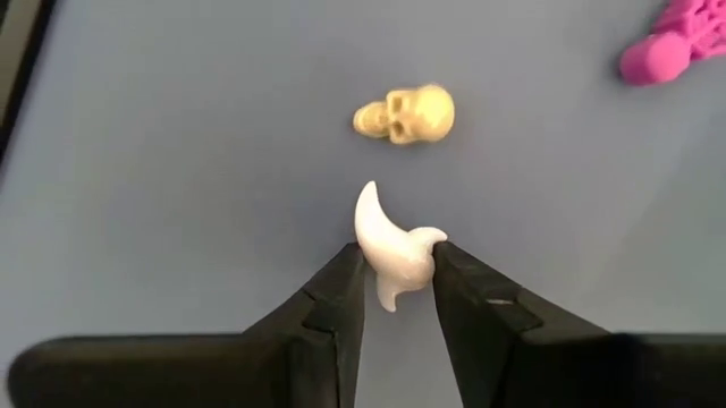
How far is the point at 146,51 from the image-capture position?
3.70 inches

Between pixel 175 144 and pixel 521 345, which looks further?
pixel 175 144

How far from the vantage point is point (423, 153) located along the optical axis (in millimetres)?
103

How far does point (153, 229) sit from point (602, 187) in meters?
0.131

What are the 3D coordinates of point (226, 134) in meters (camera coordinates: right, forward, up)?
(-0.036, 0.100, 0.019)

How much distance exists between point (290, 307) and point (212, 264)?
0.166 feet

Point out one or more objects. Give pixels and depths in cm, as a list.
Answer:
- white ghost (389, 240): 10.4 cm

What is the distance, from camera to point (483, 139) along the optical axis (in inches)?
4.06

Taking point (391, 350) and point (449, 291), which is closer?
point (449, 291)

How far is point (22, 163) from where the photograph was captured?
9.9cm

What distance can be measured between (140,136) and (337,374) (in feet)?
0.268

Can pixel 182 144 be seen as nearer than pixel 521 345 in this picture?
No

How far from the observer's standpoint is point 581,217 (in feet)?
0.361

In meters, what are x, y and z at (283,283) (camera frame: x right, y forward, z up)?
(-0.023, 0.110, -0.024)

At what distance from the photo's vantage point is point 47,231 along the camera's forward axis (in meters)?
0.104

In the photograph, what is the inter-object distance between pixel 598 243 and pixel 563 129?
3.8cm

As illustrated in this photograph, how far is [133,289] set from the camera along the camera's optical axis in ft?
0.356

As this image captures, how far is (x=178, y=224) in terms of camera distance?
105 millimetres
